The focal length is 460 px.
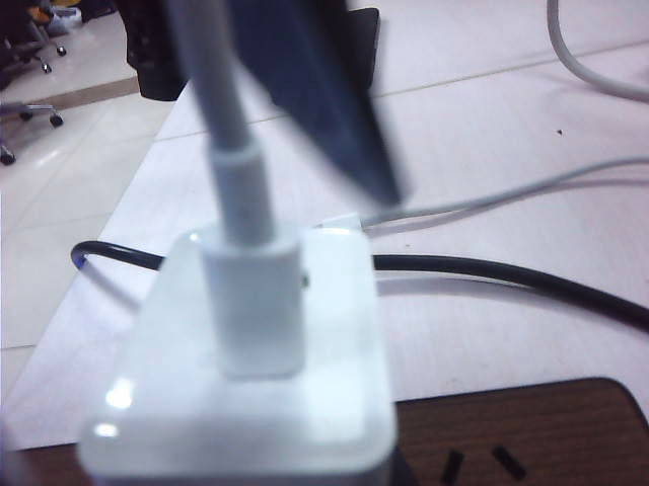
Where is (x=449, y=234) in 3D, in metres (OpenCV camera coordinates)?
(0.059, -0.003, 0.227)

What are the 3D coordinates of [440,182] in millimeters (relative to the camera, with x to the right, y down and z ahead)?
(62, -33, 258)

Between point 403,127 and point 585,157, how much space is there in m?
0.112

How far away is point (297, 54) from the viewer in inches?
3.58

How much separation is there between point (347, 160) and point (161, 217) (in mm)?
227

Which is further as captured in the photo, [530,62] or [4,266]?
[4,266]

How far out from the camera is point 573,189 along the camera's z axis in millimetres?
230

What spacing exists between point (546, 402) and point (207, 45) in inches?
4.84

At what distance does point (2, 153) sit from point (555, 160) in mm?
2801

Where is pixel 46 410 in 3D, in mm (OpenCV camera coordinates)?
(-125, 75, 203)

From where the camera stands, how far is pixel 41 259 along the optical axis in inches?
65.15

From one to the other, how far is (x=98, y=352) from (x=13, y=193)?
228.4 cm

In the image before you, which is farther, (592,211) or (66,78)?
(66,78)

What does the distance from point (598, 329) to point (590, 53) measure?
238 millimetres

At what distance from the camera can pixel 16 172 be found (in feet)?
7.306

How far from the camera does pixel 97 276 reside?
264mm

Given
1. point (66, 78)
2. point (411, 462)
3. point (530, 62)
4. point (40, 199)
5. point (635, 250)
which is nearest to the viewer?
point (411, 462)

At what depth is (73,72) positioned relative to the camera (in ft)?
9.695

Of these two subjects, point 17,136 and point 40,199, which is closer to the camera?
point 40,199

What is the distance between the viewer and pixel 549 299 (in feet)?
0.617

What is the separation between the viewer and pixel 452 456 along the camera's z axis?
123mm

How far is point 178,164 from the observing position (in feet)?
1.120

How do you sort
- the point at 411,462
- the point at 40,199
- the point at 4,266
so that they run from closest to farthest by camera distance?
1. the point at 411,462
2. the point at 4,266
3. the point at 40,199
